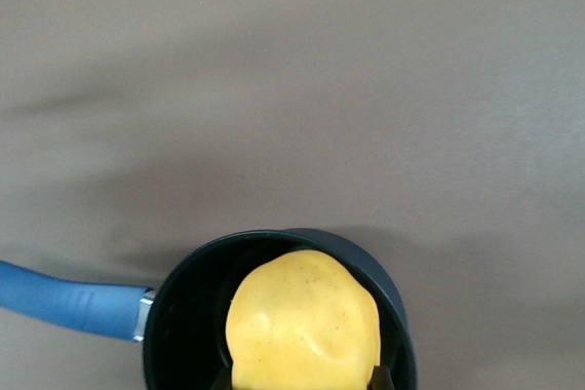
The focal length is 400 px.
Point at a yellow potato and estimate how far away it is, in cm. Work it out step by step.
Pixel: (302, 324)
Edges: (232, 368), (373, 368)
Apparent size = 373 - 232 = 141 px
Real size: about 5.0 cm
Distance from the camera = focal length * real size / apparent size = 400 * 5.0 / 141 = 14.2 cm
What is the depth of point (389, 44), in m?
0.276
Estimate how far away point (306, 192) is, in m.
0.297
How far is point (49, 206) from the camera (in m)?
0.342
